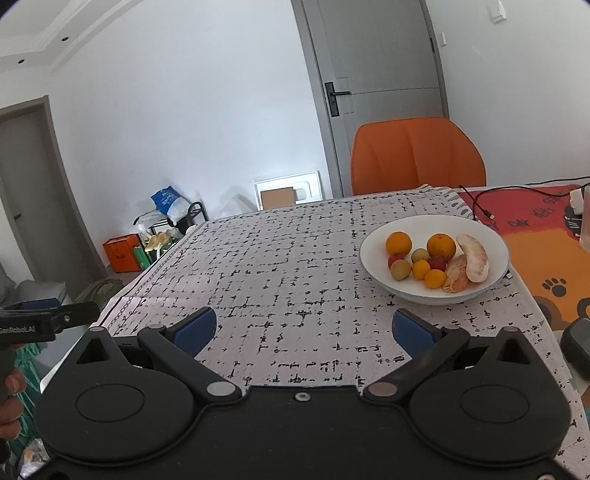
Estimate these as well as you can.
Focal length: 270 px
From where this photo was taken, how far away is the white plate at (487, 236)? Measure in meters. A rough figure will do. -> Approximately 0.3 m
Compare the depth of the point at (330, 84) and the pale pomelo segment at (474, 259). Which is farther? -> The point at (330, 84)
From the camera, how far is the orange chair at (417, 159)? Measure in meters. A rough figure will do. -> Approximately 0.9 m
